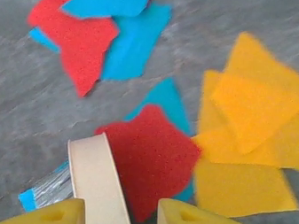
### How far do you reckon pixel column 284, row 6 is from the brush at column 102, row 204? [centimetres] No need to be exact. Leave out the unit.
14

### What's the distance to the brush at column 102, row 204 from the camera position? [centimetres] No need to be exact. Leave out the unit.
16

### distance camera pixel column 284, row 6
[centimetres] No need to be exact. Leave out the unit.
19

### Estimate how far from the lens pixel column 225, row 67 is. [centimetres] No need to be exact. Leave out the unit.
20

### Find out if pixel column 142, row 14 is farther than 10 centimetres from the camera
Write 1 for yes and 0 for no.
1

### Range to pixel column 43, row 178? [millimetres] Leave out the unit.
237

